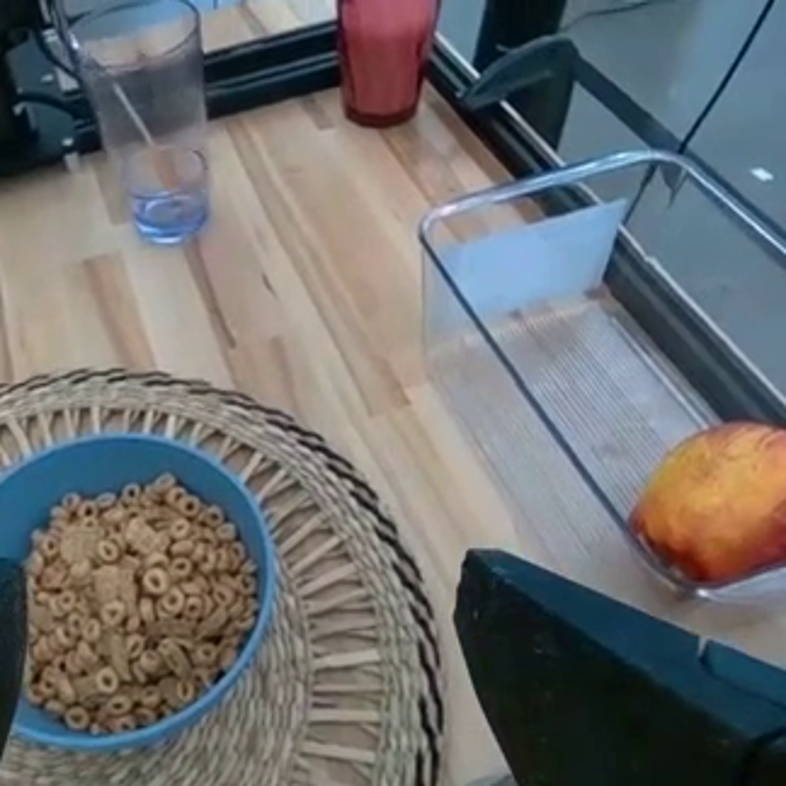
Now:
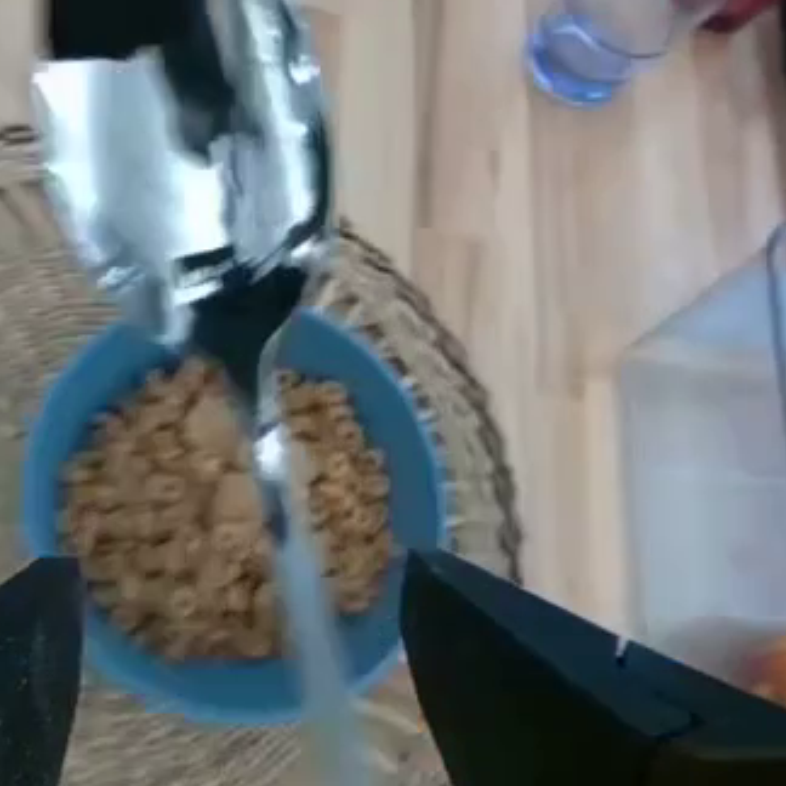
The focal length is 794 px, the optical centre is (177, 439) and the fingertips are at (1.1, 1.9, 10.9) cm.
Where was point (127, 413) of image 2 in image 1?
[26, 567]
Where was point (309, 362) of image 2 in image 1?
[142, 472]
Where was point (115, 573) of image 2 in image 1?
[54, 684]
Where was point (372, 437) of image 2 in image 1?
[206, 500]
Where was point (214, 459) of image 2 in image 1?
[84, 564]
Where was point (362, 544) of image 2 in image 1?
[227, 578]
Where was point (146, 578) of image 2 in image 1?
[76, 678]
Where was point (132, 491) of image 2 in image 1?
[44, 618]
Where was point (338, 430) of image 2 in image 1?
[179, 506]
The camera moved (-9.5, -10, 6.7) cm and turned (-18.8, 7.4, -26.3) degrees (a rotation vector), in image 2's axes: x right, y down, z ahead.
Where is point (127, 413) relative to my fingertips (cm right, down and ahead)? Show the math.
In image 1: (26, 567)
Lens distortion: small
With the camera's turn undone = (26, 567) rotated by (18.8, -7.4, 26.3) degrees = (-67, 203)
Parallax in y = 203 − 413 = -210 px
Pixels from centre = 203 − 439 = -236 px
Depth = (focal length × move down − pixels from centre × move ahead) ÷ parallax = (794 × (-10) − (-236) × 6.7) ÷ (-210) = (-7940 − (-1581.2)) ÷ (-210) = -6358.8 ÷ (-210) = 30.3 cm
Right of the camera = (x − centre x) × depth ÷ focal length = (127 − 177) × 30.3 ÷ 794 = -1.9 cm
Down from the camera = (y − centre y) × depth ÷ focal length = (413 − 439) × 30.3 ÷ 794 = -1.0 cm
From the fingertips = (right, down, depth) − fingertips = (-1.9, -1.0, 30.3) − (1.1, 1.9, 10.9) = (-3.0, -2.9, 19.4) cm
Is that point where the fingertips would close? no
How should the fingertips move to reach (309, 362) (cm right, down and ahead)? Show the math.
In image 1: (142, 472)
Lens distortion: small
With the camera's turn undone = (142, 472) rotated by (18.8, -7.4, 26.3) degrees = (87, 168)
Parallax in x = 87 − 309 = -222 px
Pixels from centre = 87 − 177 = -90 px
Depth = (focal length × move right − pixels from centre × move ahead) ÷ parallax = (794 × (-9.5) − (-90) × 6.7) ÷ (-222) = (-7543 − (-603)) ÷ (-222) = -6940 ÷ (-222) = 31.3 cm
Right of the camera = (x − centre x) × depth ÷ focal length = (309 − 177) × 31.3 ÷ 794 = 5.2 cm
Down from the camera = (y − centre y) × depth ÷ focal length = (362 − 439) × 31.3 ÷ 794 = -3.0 cm
From the fingertips = (right, down, depth) − fingertips = (5.2, -3.0, 31.3) − (1.1, 1.9, 10.9) = (4.1, -4.9, 20.4) cm
Is that point where the fingertips would close? no
